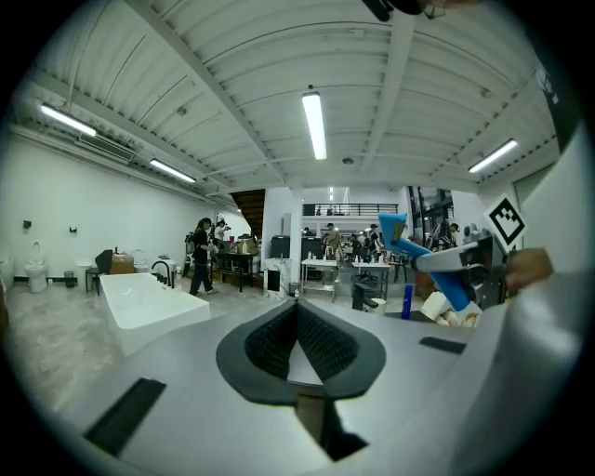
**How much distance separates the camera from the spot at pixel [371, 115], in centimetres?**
148

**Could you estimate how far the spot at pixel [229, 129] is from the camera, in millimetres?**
1848

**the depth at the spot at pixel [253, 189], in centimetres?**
370

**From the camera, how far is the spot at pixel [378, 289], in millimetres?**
2835

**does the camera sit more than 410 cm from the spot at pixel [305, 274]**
No.

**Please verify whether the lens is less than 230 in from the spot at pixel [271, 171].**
Yes.

